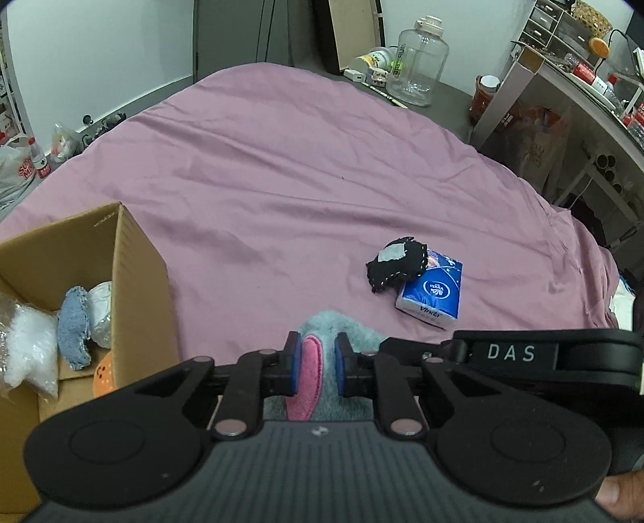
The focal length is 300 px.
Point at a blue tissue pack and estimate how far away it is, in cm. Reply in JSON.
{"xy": [432, 297], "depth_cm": 22.9}
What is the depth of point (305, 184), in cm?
31.6
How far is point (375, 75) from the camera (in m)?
0.601
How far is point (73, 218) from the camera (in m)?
0.144
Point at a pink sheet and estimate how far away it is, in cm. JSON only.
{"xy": [267, 180], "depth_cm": 31.0}
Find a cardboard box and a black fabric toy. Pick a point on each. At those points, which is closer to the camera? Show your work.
Cardboard box: at (97, 246), depth ≈ 16.8 cm
Black fabric toy: at (401, 260), depth ≈ 23.7 cm
Comparison: 16.8 < 23.7
Closer to the camera: cardboard box
